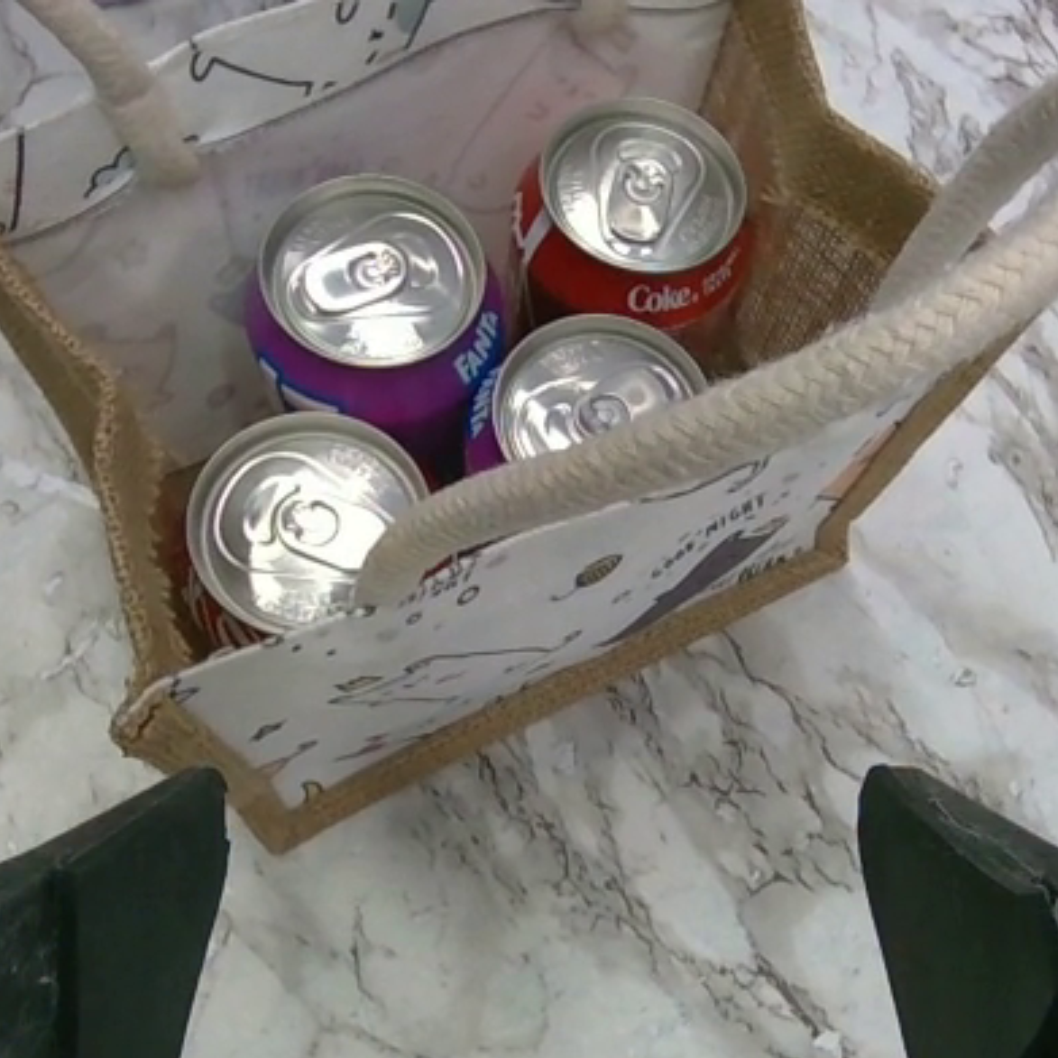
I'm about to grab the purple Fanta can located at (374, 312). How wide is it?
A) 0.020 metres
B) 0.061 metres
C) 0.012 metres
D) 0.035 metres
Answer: B) 0.061 metres
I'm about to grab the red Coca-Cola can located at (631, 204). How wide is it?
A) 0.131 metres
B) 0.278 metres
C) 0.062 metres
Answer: C) 0.062 metres
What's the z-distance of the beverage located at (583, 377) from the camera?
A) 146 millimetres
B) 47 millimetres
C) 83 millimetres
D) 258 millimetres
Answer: D) 258 millimetres
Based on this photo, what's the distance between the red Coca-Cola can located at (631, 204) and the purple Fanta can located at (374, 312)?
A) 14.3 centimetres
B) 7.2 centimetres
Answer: B) 7.2 centimetres
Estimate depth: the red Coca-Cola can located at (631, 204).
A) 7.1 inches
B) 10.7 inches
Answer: B) 10.7 inches
